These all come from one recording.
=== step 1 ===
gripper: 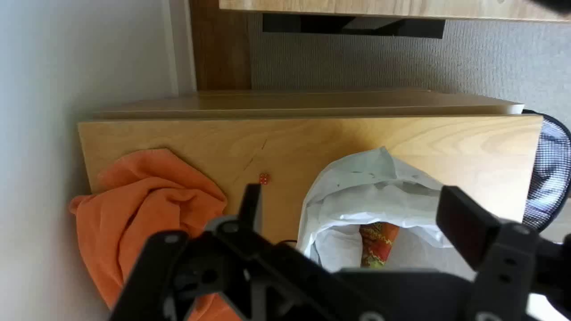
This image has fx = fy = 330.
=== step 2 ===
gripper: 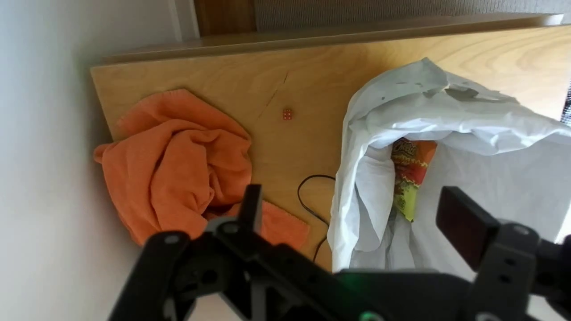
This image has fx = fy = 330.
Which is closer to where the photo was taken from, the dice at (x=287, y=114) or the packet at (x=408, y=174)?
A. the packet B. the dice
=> A
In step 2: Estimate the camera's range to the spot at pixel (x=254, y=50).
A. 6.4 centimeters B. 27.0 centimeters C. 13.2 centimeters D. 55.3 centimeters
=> D
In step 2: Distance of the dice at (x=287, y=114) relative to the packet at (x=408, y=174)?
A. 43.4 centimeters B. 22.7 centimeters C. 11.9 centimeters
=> B
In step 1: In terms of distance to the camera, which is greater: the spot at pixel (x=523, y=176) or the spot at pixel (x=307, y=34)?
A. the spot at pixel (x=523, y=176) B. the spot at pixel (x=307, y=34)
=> B
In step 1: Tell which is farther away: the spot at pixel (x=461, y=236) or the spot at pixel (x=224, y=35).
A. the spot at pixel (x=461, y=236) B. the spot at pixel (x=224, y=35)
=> B
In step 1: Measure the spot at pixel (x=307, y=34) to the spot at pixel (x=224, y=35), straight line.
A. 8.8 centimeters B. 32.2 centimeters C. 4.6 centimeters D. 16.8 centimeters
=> B
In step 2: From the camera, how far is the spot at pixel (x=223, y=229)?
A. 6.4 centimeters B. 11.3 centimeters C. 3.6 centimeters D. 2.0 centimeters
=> B
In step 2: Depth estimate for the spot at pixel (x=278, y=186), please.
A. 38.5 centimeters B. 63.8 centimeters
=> B
